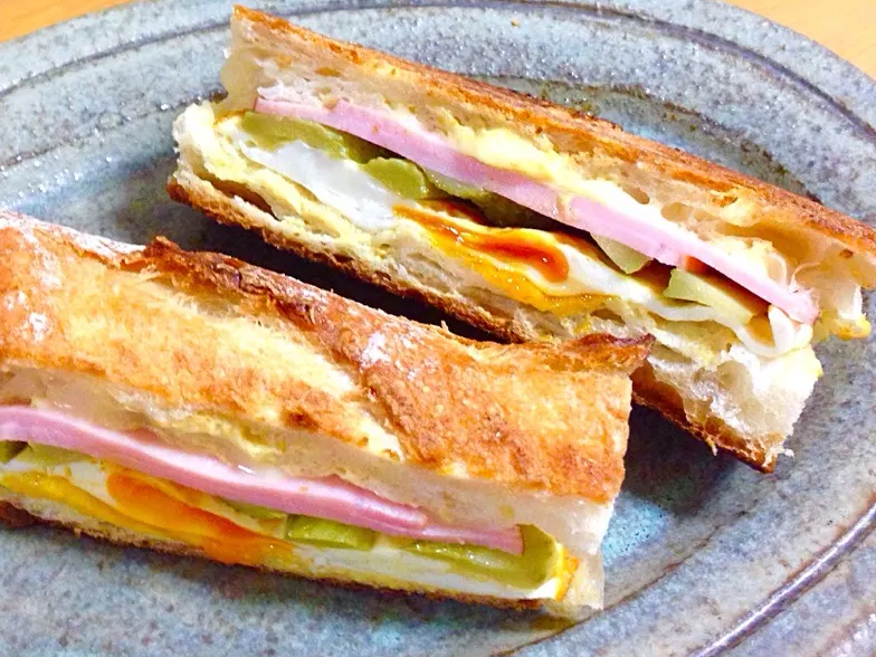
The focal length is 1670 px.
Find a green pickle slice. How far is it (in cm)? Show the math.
Pixel: (500, 560)
Opposite edges: (407, 546), (558, 562)
Apparent span = √((558 - 407)² + (562 - 546)²) = 152 px
Actual span ≈ 2.6 cm
Depth = focal length × actual span / apparent span = 1670 × 2.6 / 152 = 28.6 cm
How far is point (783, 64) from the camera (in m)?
0.35
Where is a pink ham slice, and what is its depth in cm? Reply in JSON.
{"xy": [187, 464], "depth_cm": 29.1}
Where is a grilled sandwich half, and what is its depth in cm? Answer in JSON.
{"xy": [235, 408], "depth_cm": 28.3}
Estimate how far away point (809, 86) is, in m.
0.35
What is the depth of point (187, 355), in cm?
28.9
